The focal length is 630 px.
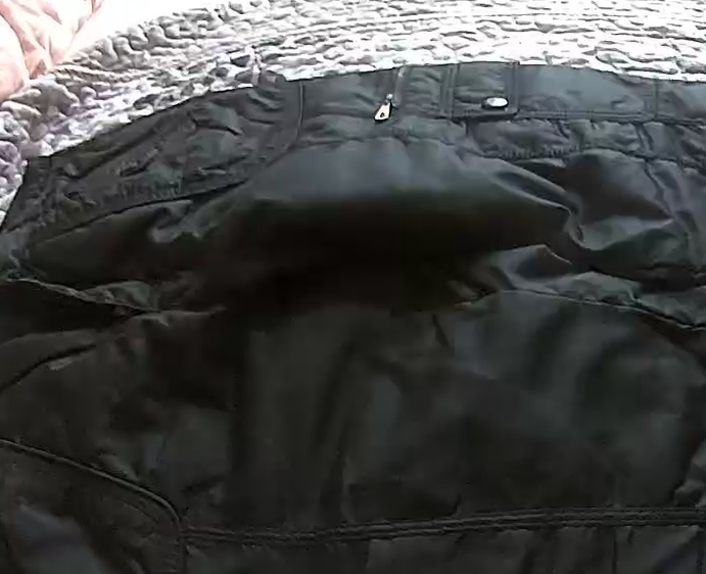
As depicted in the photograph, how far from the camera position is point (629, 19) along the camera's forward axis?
0.504 m

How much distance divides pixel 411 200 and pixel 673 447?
176 millimetres

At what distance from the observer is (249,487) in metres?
0.283

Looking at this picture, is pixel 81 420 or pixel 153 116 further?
pixel 153 116

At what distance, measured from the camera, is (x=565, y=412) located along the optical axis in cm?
26.2

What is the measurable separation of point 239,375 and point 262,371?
0.013m

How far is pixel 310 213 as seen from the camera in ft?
1.062

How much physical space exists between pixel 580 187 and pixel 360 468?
0.642 ft

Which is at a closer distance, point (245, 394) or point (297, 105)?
point (245, 394)

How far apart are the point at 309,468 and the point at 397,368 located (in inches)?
2.44

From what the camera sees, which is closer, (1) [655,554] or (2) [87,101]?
(1) [655,554]

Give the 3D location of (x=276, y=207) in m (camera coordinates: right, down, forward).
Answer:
(-0.041, -0.042, 0.328)

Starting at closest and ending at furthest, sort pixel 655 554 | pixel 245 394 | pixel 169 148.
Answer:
pixel 655 554 < pixel 245 394 < pixel 169 148

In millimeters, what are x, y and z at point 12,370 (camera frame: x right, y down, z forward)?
(-207, 34, 340)

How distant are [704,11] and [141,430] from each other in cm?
59.2

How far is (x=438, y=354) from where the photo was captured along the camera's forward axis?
0.291m

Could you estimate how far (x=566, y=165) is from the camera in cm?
34.9

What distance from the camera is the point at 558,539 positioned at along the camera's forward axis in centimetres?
23.4

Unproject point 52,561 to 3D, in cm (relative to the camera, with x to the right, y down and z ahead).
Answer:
(-16.2, 12.3, 27.6)

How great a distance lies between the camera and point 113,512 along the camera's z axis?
0.943ft

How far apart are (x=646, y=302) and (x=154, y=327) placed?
251mm

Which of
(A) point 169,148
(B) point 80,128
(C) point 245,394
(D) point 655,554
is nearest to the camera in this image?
(D) point 655,554

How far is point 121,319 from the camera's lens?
343mm
